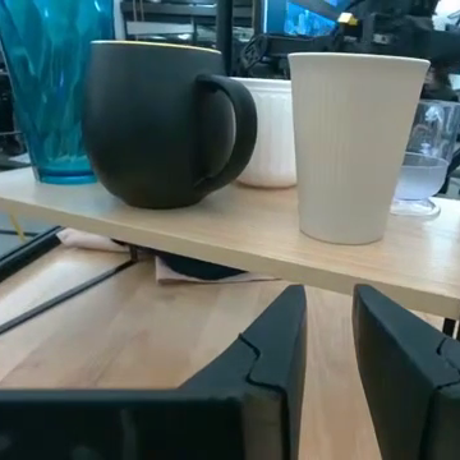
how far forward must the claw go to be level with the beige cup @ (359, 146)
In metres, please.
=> Roughly 0.132 m ahead of the tips.
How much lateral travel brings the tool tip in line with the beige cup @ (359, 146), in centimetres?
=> About 2.6 cm right, I think.
